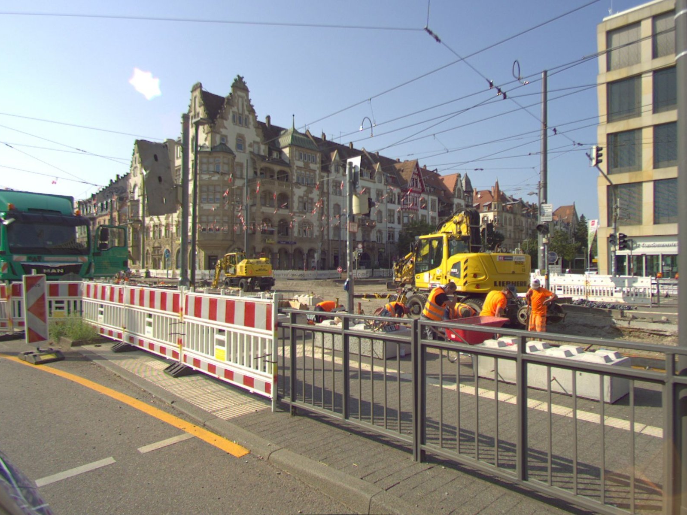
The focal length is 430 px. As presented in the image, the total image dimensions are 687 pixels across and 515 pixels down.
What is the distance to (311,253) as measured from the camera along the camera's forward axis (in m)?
63.3

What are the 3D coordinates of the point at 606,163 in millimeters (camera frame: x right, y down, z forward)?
(19119, -6645, 31129)

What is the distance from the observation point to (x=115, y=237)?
254 feet

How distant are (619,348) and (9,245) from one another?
51.8 ft

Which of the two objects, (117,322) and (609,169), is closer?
(117,322)

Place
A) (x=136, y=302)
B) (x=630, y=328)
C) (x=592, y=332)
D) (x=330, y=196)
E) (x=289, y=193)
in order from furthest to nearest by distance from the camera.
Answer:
1. (x=330, y=196)
2. (x=289, y=193)
3. (x=592, y=332)
4. (x=630, y=328)
5. (x=136, y=302)

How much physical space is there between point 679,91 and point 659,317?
1342 cm

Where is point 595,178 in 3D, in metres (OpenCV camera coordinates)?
(18.51, -5.62, 31.41)

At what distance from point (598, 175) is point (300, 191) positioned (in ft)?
124

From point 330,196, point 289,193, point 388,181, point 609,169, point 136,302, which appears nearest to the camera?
point 136,302

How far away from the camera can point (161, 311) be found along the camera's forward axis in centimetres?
615

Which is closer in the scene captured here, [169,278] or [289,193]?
[169,278]

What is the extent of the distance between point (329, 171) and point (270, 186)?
12968mm

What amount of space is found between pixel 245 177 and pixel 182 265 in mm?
16391

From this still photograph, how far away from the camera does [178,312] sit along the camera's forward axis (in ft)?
19.1

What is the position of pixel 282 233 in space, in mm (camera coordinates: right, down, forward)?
(-8538, -3254, 59521)

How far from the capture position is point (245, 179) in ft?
162

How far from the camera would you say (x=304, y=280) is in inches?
1981

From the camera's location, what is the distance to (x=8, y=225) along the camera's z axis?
10776 mm

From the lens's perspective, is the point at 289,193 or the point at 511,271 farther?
the point at 289,193

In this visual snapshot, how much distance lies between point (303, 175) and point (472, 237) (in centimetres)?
4832

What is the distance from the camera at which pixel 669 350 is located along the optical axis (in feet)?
34.6

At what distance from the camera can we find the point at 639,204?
29.9 m
